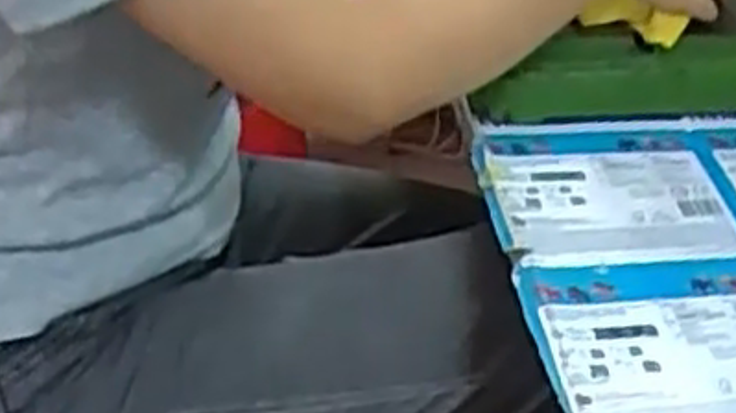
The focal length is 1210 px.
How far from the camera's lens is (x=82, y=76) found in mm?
658

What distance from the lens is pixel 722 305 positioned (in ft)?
2.051

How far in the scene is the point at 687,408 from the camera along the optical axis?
557mm

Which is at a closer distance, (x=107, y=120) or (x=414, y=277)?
(x=107, y=120)

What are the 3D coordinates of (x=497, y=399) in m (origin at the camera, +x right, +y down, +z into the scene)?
(0.082, 0.122, 0.761)

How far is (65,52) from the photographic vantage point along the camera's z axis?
0.644 meters

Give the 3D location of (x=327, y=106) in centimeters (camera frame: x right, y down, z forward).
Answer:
(-2.0, -5.0, 61.8)

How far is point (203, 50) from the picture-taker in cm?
59.8

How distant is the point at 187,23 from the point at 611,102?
0.308 m

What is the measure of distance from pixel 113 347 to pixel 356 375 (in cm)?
14.4

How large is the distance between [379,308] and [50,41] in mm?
253

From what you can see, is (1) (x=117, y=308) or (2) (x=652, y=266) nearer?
(2) (x=652, y=266)

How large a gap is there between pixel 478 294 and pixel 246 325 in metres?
0.144

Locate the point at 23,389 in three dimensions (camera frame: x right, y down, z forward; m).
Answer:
(-0.195, 0.105, 0.721)

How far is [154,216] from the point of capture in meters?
0.754

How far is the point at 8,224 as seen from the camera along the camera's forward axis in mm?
712

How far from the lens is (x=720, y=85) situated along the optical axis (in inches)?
31.19

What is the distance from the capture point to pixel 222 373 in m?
0.744

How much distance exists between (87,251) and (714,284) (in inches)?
14.15

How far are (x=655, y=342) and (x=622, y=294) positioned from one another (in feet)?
0.135
